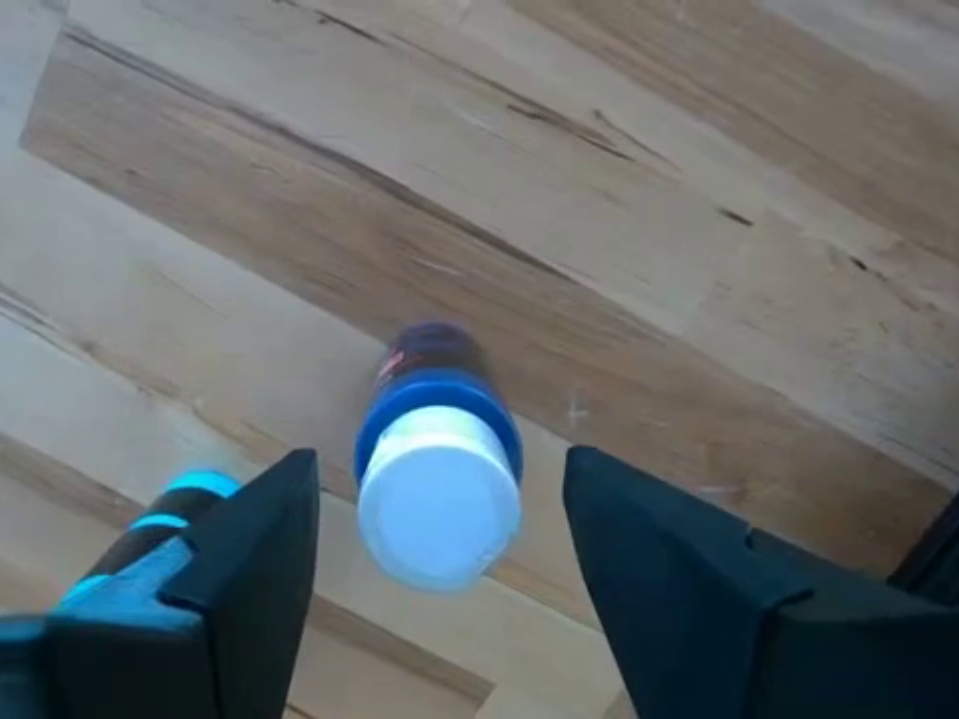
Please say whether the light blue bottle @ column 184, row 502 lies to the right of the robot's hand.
No.
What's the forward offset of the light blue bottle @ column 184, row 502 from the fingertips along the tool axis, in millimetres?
67 mm.
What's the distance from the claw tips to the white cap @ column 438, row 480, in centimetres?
0.7 cm.
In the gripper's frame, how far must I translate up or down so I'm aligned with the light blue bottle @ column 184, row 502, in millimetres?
Down by 50 mm.
